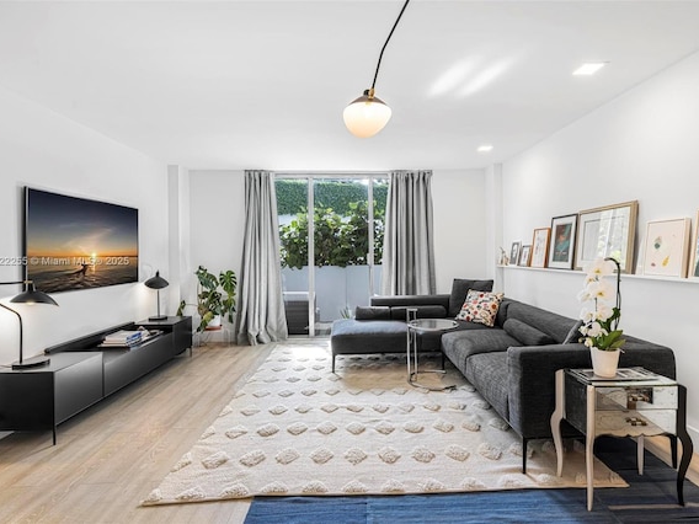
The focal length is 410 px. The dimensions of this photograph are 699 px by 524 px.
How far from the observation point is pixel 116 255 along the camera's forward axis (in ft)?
14.6

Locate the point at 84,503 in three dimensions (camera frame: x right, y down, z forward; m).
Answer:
(-1.42, 1.30, 2.25)

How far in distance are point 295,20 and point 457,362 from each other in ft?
9.99

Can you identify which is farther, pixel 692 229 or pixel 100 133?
pixel 100 133

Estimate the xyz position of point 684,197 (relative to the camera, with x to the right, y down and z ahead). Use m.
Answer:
(2.20, -0.42, 2.59)

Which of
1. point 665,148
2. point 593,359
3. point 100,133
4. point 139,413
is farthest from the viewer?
point 100,133

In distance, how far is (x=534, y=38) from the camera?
7.73 feet

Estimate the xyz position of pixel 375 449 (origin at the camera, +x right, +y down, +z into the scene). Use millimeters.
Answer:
(179, 1249, 2717)

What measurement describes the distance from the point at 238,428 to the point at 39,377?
139cm

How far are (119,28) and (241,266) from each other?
162 inches

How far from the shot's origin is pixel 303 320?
6377 millimetres

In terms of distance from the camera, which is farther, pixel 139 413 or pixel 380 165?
pixel 380 165

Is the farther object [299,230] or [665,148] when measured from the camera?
[299,230]

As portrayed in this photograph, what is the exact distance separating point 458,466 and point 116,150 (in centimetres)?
450

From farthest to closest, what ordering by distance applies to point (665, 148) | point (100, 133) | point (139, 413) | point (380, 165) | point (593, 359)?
point (380, 165) > point (100, 133) > point (139, 413) > point (665, 148) > point (593, 359)

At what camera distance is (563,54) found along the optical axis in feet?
8.34

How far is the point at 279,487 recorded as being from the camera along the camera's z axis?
7.57ft

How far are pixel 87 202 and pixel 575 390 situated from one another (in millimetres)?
4317

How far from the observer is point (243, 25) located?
2242 millimetres

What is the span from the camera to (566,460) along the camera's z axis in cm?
249

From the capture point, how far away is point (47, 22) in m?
2.24

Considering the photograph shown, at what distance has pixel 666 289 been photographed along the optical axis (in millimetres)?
2697

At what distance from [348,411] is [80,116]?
348 centimetres
